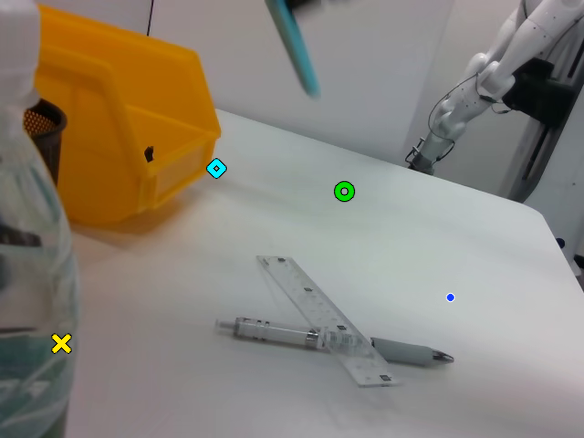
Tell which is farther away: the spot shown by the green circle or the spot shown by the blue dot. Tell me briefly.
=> The spot shown by the green circle is further.
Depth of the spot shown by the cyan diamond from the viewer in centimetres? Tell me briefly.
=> Roughly 58.0 centimetres.
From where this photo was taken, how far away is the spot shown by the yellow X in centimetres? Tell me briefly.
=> It's about 13.2 centimetres away.
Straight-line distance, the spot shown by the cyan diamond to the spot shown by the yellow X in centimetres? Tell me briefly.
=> ~45.7 centimetres
